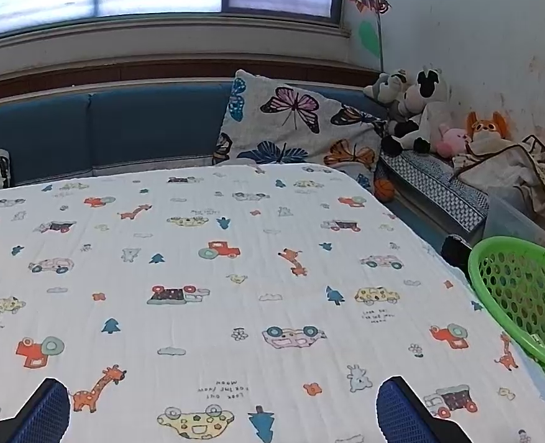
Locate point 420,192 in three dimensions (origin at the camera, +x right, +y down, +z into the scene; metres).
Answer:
(0.517, -0.112, 1.269)

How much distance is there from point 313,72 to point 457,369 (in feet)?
5.25

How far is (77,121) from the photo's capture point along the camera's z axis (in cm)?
117.7

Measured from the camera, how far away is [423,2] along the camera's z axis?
1.38 meters

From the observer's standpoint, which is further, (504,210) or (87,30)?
(87,30)

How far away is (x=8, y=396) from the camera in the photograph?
0.21 meters

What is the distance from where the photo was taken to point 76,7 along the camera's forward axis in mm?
1615

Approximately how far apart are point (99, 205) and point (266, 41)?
5.721 ft

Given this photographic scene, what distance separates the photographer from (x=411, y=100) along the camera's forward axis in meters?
1.37

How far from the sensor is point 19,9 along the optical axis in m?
1.50

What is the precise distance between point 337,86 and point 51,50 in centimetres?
141.7

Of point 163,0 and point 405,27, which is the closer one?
point 405,27

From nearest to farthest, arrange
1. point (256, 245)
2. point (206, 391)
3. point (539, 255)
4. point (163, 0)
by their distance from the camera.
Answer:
point (206, 391) < point (256, 245) < point (539, 255) < point (163, 0)

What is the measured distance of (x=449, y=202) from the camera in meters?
1.14

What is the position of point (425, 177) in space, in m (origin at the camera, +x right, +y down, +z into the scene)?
(0.540, -0.165, 1.267)

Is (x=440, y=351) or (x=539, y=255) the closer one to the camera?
(x=440, y=351)

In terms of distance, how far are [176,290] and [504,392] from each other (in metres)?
0.32

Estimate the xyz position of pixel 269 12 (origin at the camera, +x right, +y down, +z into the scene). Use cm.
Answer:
(2.0, -119.7, 196.0)

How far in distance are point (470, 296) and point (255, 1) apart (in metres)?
2.04

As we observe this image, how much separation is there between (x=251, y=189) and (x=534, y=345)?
0.44 m

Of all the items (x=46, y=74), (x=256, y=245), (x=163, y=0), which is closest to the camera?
(x=256, y=245)

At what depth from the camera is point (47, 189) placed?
536mm

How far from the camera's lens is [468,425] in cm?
23.8
